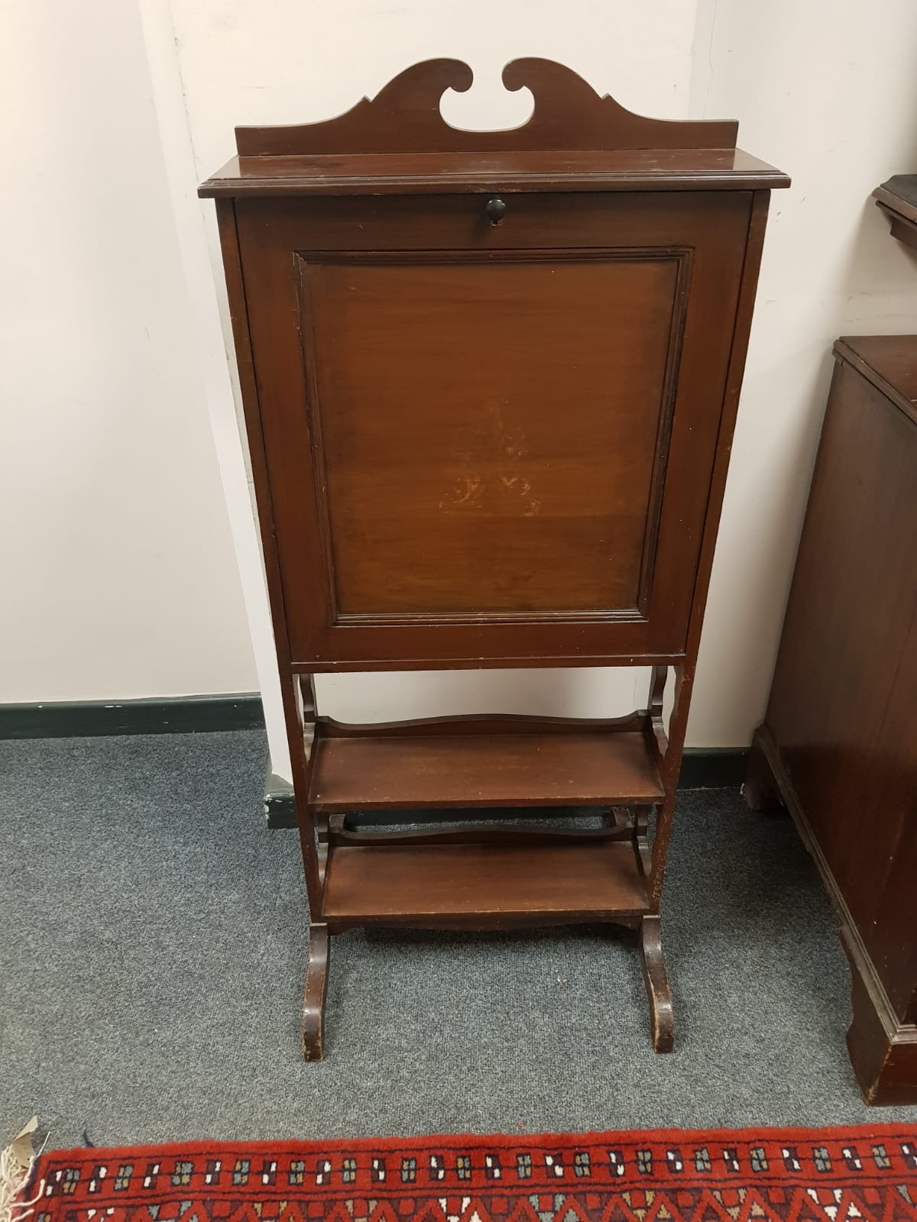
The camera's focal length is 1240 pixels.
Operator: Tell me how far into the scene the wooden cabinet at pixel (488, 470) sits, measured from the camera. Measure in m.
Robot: approximately 1.49m
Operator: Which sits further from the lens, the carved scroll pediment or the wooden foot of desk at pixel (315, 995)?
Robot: the wooden foot of desk
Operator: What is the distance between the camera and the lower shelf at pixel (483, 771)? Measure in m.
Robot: approximately 1.87m
